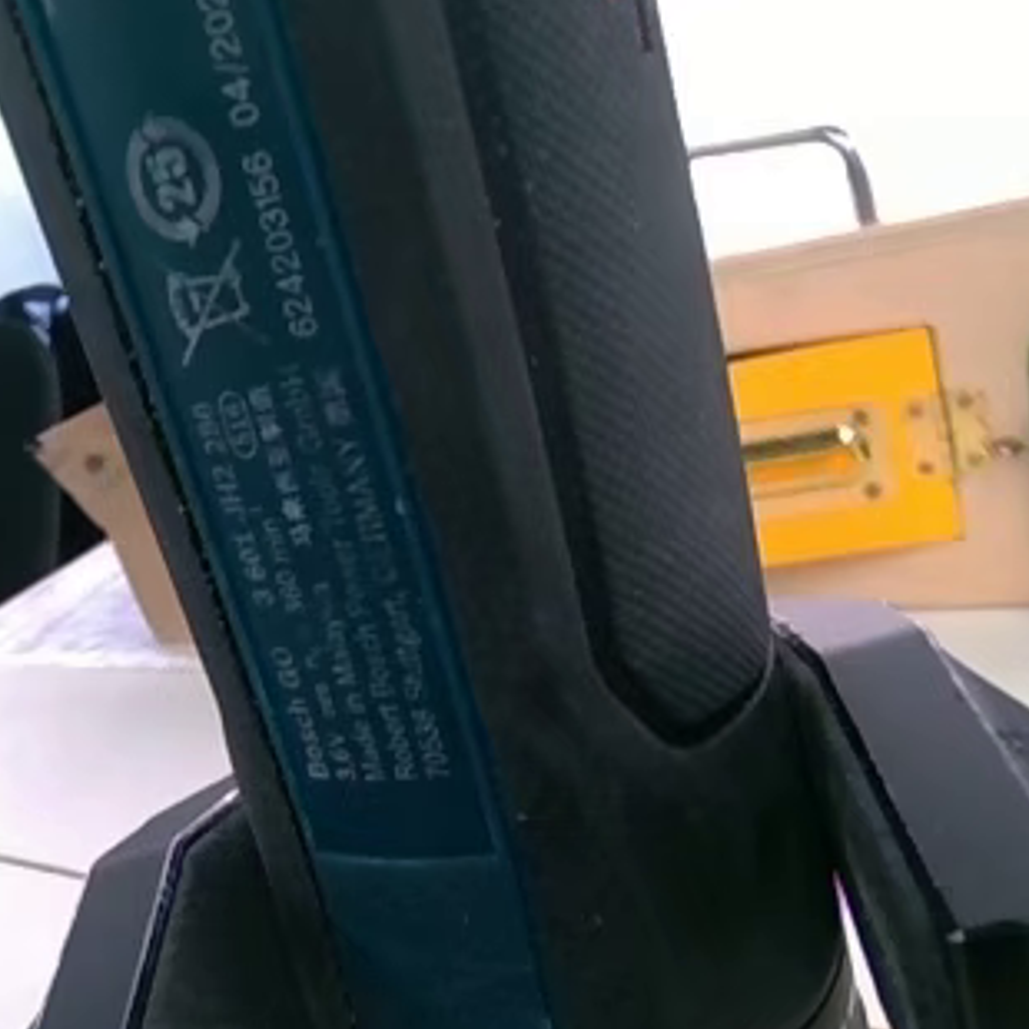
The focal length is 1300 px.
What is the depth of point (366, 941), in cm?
7.4
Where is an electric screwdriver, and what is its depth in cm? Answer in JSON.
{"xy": [360, 160], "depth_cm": 5.7}
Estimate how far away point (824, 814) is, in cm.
7.6
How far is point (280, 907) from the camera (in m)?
0.079
